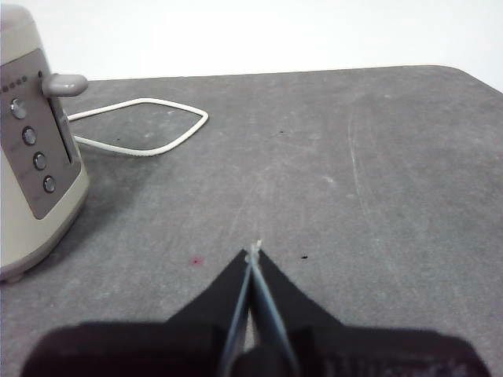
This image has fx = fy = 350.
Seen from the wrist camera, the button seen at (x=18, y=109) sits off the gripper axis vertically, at 34mm up.
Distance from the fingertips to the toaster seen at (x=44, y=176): 217mm.
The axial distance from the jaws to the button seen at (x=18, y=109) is 133mm.
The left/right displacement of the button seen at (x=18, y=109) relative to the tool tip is 165mm left.
